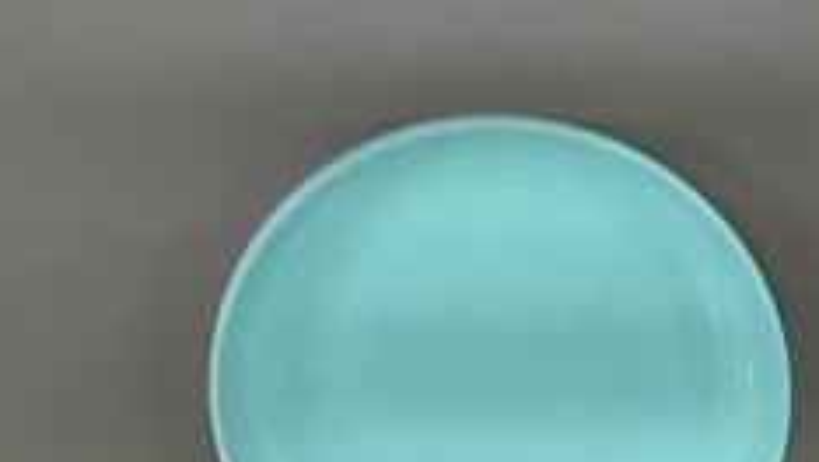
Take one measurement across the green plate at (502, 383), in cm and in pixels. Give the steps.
True span ≈ 19.7 cm
Edges: (211, 388), (789, 388)
Span in pixels = 789 - 211 = 578 px
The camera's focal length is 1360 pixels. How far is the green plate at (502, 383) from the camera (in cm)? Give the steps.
Distance from the camera = focal length * true span / span in pixels = 1360 * 19.7 / 578 = 46.4 cm
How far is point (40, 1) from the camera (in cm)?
45.9
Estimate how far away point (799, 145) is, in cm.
46.5
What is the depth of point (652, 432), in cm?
48.3
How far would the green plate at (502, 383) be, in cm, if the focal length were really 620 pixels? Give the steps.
Distance from the camera = focal length * true span / span in pixels = 620 * 19.7 / 578 = 21.1 cm
